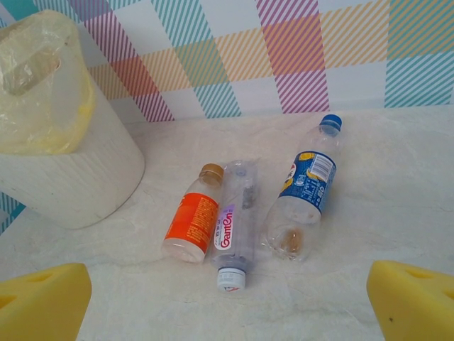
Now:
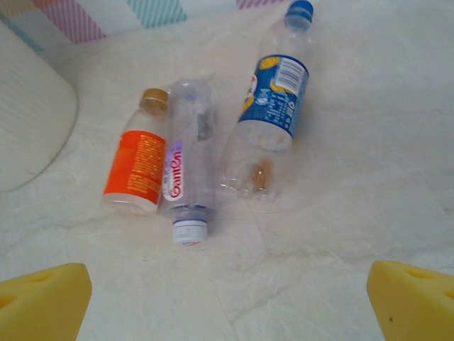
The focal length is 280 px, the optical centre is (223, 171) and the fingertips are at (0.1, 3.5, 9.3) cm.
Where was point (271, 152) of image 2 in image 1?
[303, 224]
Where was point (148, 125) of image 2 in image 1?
[206, 190]
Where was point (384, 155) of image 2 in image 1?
[396, 237]
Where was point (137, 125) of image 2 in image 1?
[198, 189]
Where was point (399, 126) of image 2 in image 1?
[408, 216]
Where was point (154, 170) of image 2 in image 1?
[207, 226]
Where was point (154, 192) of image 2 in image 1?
[205, 243]
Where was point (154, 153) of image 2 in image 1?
[209, 213]
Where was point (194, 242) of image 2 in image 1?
[234, 288]
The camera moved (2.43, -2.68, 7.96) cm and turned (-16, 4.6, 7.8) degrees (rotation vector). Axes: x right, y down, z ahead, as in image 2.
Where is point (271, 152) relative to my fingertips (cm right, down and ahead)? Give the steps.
Match in image 1: (303, 224)
Lens distortion: small
Without the rotation = (303, 224) rotated by (16, -4.6, -7.8) degrees = (280, 136)
Parallax in y = 136 - 152 = -16 px
Pixels from centre = 136 - 171 = -35 px
Depth = (focal length · move down - pixels from centre · move ahead) / parallax = (280 · (-2.68) - (-35) · 7.96) / (-16) = (-750.4 - (-278.6)) / (-16) = -471.8 / (-16) = 29.5 cm
Right of the camera = (x - centre x) · depth / focal length = (271 - 223) · 29.5 / 280 = 5.1 cm
Down from the camera = (y - centre y) · depth / focal length = (152 - 171) · 29.5 / 280 = -2.0 cm
Offset = (right, down, depth) - fingertips = (5.1, -2.0, 29.5) - (0.1, 3.5, 9.3) = (5.0, -5.5, 20.2) cm
Would the fingertips close on that exact spot? no
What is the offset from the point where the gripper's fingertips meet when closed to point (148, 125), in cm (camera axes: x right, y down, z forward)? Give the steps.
Match in image 1: (206, 190)
Lens distortion: small
Without the rotation = (206, 190) rotated by (16, -4.6, -7.8) degrees = (180, 115)
Parallax in x = 180 - 148 = 32 px
Pixels from centre = 180 - 223 = -43 px
Depth = (focal length · move right - pixels from centre · move ahead) / parallax = (280 · 2.43 - (-43) · 7.96) / 32 = (680.4 - (-342.28)) / 32 = 1022.68 / 32 = 32.0 cm
Right of the camera = (x - centre x) · depth / focal length = (148 - 223) · 32.0 / 280 = -8.6 cm
Down from the camera = (y - centre y) · depth / focal length = (125 - 171) · 32.0 / 280 = -5.3 cm
Offset = (right, down, depth) - fingertips = (-8.6, -5.3, 32.0) - (0.1, 3.5, 9.3) = (-8.7, -8.8, 22.7) cm
Would the fingertips close on that exact spot? no
